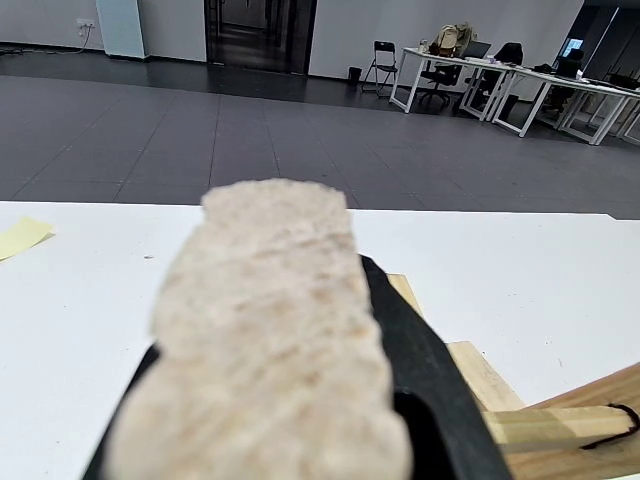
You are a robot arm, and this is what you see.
Input: I'd like the distance from the camera to the point at (545, 327). Measure in inches. Just the number.
Output: 12.6
Input: Figure out the depth difference between the point at (500, 286) and the closer point at (523, 341)
Measure in inches. Just the number.
Output: 2.2
Input: So how far is the point at (523, 341) from the point at (53, 304) (inches)? Just the number.
Output: 17.2
